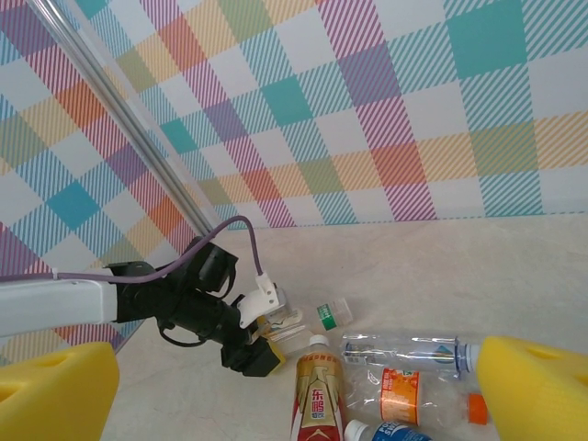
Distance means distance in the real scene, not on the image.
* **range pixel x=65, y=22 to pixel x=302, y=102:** 59.7 centimetres
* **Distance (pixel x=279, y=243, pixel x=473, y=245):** 43.2 centimetres
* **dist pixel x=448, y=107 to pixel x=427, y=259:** 25.4 centimetres
